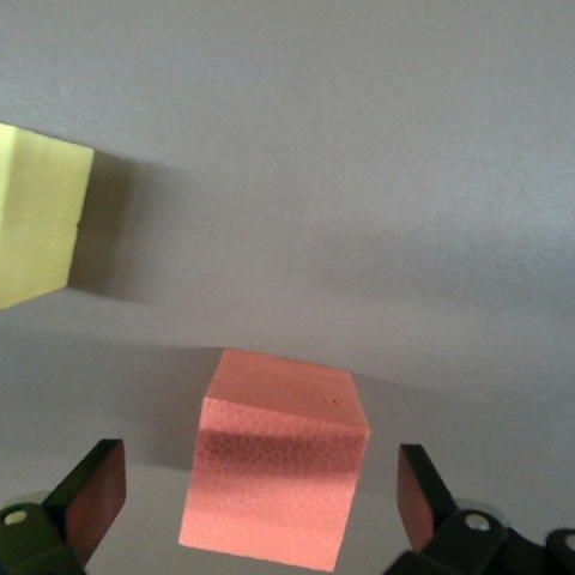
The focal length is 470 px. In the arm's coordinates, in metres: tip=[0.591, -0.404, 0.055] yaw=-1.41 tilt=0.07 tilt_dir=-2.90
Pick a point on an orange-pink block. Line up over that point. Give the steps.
Orange-pink block: at (274, 467)
Going straight down, the gripper lands at: (262, 468)
Error right in the picture ≈ 0.005 m
Error up in the picture ≈ 0.001 m
Picture right, in the arm's axes = (cos(yaw), sin(yaw)) = (cos(-1.41), sin(-1.41)) = (0.160, -0.987)
Picture up, in the arm's axes = (-sin(yaw), cos(yaw)) = (0.987, 0.160)
Move = error right · picture right + error up · picture up = 0.005 · (0.160, -0.987) + 0.001 · (0.987, 0.160) = (0.002, -0.005) m
Target = tip + move = (0.591, -0.404) + (0.002, -0.005) = (0.593, -0.409) m
Length of the move = √(0.002² + (-0.005)²) = 0.005 m
Lined up to begin with (within 0.02 m)? 0.005 < 0.02, so yes
